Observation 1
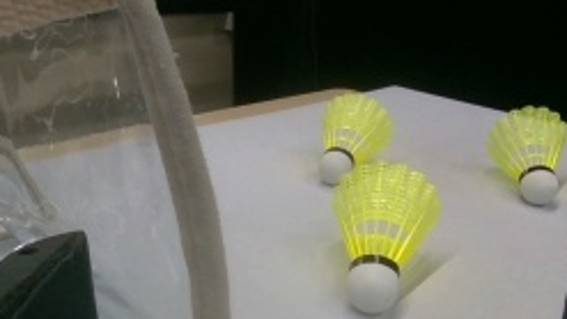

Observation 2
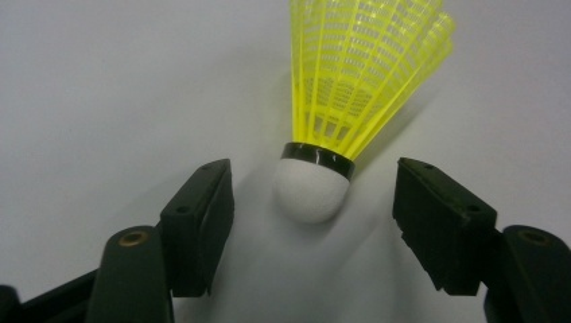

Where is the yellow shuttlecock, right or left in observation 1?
right
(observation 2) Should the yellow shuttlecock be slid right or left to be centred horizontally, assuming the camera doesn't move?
left
